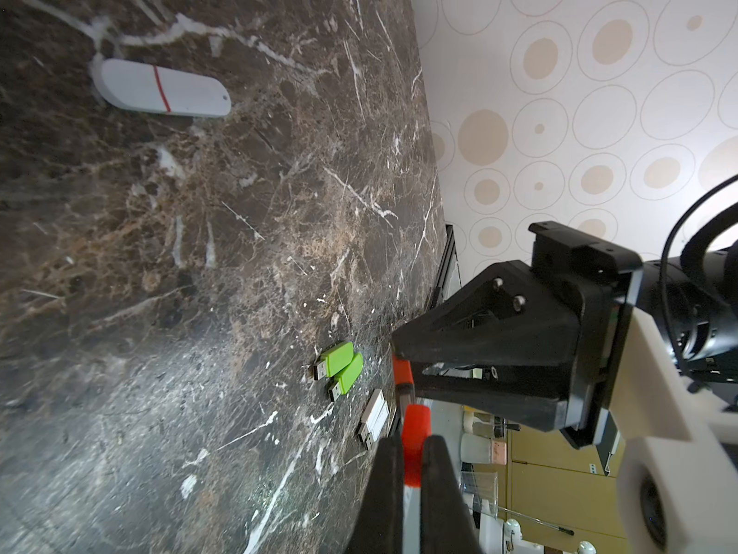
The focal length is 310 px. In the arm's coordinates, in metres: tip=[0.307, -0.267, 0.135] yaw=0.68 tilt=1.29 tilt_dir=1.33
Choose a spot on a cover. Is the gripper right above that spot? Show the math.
Cover: pixel (414, 424)
Where the gripper would land: (146, 415)
Offset right in the image ≈ 0.001 m
Offset up in the image ≈ 0.007 m, after correcting for the viewing angle (in raw pixels, the point is below the landing spot)
Image right, in the arm's axes = (cos(yaw), sin(yaw)) = (cos(0.68), sin(0.68)) = (0.778, 0.629)
Image up, in the arm's axes = (-sin(yaw), cos(yaw)) = (-0.629, 0.778)
Move = offset right × image right + offset up × image up = 0.001 × (0.778, 0.629) + 0.007 × (-0.629, 0.778) = (-0.004, 0.006) m
Goal = tip + move = (0.307, -0.267) + (-0.004, 0.006) = (0.303, -0.261) m
Length of the move = √((-0.004)² + 0.006²) = 0.007 m
Lined up (within 0.02 m)? 0.007 < 0.02, so yes
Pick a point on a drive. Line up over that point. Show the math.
Drive: pixel (375, 418)
Where the gripper would land: (146, 415)
Offset right in the image ≈ 0.224 m
Offset up in the image ≈ -0.055 m
Image right, in the arm's axes = (cos(yaw), sin(yaw)) = (cos(0.68), sin(0.68)) = (0.778, 0.629)
Image up, in the arm's axes = (-sin(yaw), cos(yaw)) = (-0.629, 0.778)
Move = offset right × image right + offset up × image up = 0.224 × (0.778, 0.629) + (-0.055) × (-0.629, 0.778) = (0.209, 0.098) m
Goal = tip + move = (0.307, -0.267) + (0.209, 0.098) = (0.516, -0.169) m
Length of the move = √(0.209² + 0.098²) = 0.231 m
Lined up before moving (within 0.02 m)? 0.231 ≥ 0.02, so no
